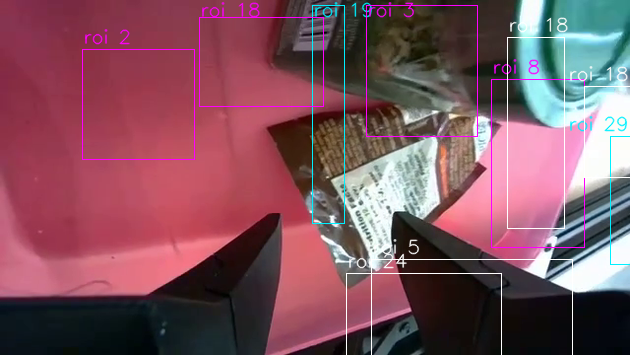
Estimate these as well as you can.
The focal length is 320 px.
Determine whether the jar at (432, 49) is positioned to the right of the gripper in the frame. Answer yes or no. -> yes
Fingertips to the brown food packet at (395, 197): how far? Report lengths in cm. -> Something like 6 cm.
